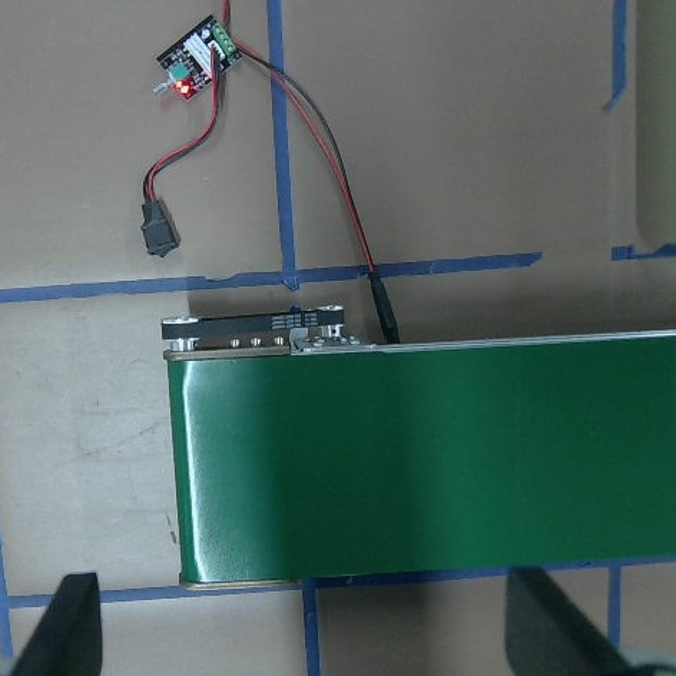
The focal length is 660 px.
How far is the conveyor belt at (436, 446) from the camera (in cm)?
44.1
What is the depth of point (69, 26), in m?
0.466
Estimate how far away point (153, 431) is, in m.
0.504
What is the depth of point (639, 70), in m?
0.473
